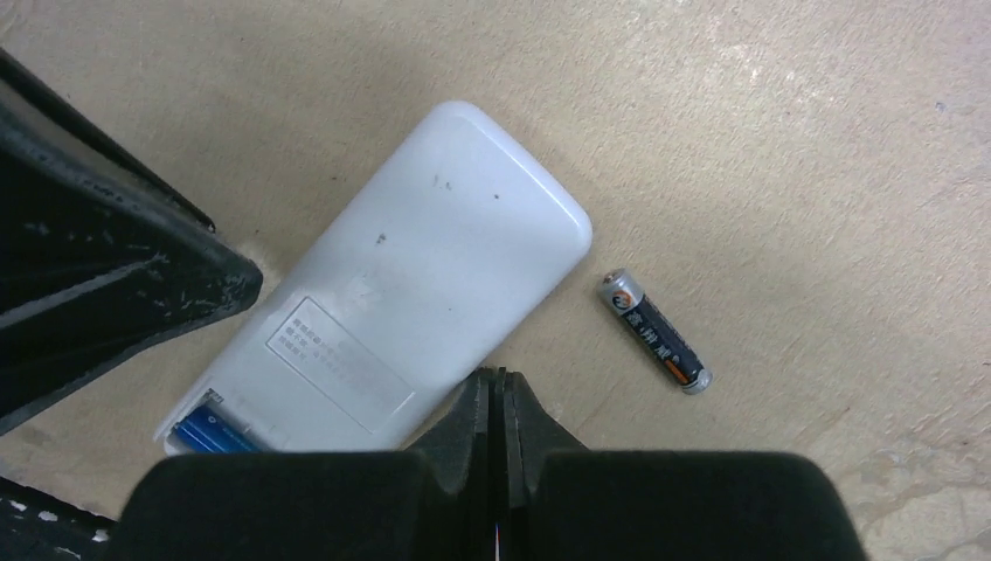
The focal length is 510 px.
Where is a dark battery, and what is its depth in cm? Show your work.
Pixel: (621, 291)
Opposite edges: (606, 275), (705, 388)
Apparent size = √((705 - 606)² + (388 - 275)²) = 150 px
Physical size ≈ 4.3 cm
Depth = focal length · physical size / apparent size = 510 · 4.3 / 150 = 14.6 cm
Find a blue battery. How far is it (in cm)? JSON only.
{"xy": [205, 431], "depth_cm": 13.8}
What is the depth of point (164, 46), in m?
0.137
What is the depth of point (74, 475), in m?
0.160
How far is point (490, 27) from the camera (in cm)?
13.6
